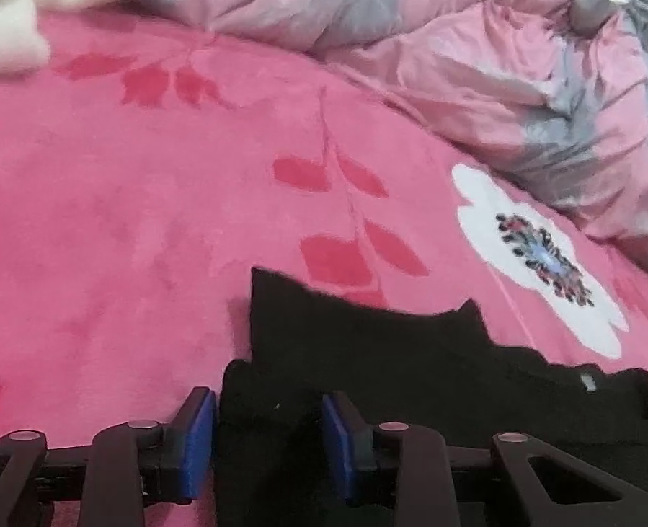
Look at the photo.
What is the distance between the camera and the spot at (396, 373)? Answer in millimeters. 208 mm or so.
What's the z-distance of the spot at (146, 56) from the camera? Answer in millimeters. Close to 363 mm.
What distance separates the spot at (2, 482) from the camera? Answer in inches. I'd say 2.7 in.
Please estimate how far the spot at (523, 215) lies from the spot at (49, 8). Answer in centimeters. I get 48.7 cm.
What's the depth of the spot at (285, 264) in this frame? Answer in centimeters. Roughly 25.0 cm from the viewpoint.
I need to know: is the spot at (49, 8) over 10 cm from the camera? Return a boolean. true
